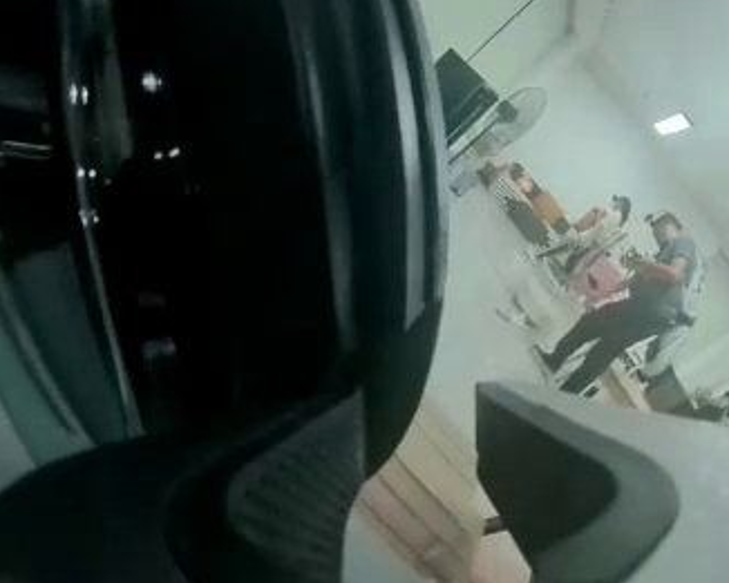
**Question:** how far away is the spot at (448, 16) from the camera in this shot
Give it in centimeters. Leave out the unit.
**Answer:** 207

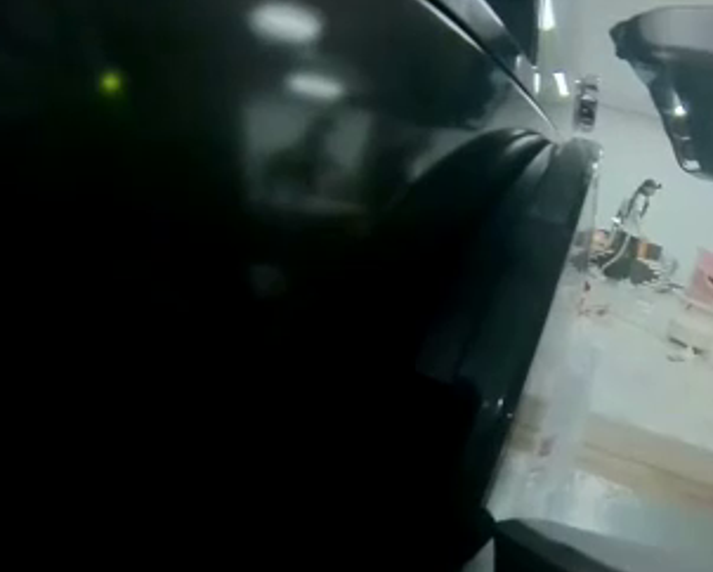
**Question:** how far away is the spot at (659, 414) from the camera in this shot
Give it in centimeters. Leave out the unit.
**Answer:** 138

